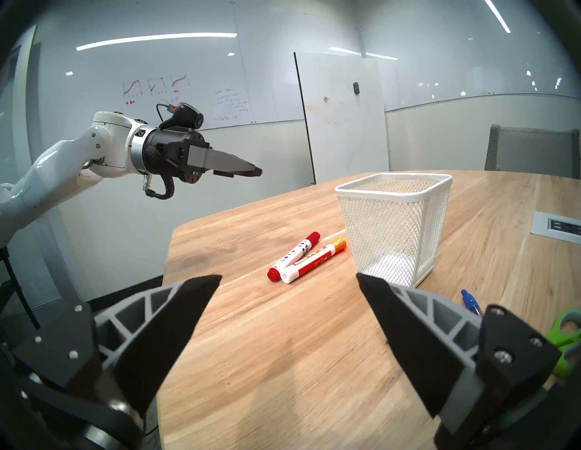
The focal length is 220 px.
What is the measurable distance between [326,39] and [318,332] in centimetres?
310.4

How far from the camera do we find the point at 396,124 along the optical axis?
105.59 inches

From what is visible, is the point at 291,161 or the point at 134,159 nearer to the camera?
the point at 134,159

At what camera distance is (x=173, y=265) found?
0.39 meters

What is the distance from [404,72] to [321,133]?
1393mm

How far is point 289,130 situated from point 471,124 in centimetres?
191.4

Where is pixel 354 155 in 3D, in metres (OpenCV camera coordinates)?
(0.772, -0.743, 2.497)

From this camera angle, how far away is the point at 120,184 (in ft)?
5.21

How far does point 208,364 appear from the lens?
0.18 meters

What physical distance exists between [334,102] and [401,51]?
1.19 meters

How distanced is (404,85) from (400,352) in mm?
3216

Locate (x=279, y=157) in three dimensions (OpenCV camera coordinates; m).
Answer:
(-0.089, -0.636, 2.244)

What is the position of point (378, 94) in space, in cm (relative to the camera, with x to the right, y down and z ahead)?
(111.5, -153.0, 253.5)

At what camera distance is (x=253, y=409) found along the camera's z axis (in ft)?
0.43

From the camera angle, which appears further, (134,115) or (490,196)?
(134,115)

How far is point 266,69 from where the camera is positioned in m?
2.04

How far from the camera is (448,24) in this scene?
5.675 feet

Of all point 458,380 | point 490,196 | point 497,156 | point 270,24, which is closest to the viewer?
point 458,380

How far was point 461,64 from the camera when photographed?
6.015 feet

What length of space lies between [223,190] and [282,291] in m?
1.88

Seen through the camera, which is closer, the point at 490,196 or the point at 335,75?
the point at 490,196

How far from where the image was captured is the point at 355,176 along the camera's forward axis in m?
1.04

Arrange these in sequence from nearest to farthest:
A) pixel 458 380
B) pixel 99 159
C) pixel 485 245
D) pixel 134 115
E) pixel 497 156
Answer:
1. pixel 458 380
2. pixel 485 245
3. pixel 99 159
4. pixel 497 156
5. pixel 134 115
